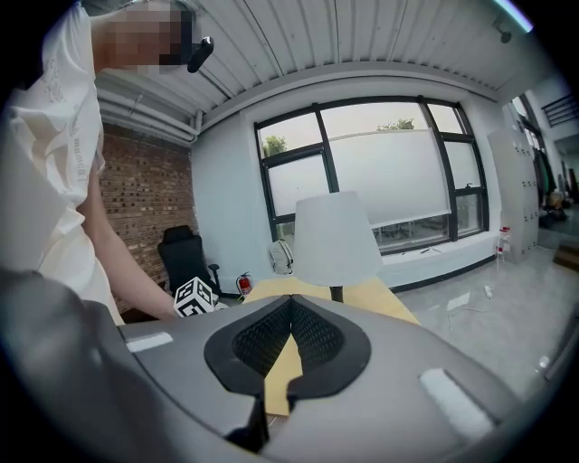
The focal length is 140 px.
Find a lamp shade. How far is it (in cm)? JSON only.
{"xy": [336, 251], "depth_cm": 23.6}
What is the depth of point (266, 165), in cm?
178.6
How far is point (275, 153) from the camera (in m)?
1.800
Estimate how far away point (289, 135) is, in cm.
172.9
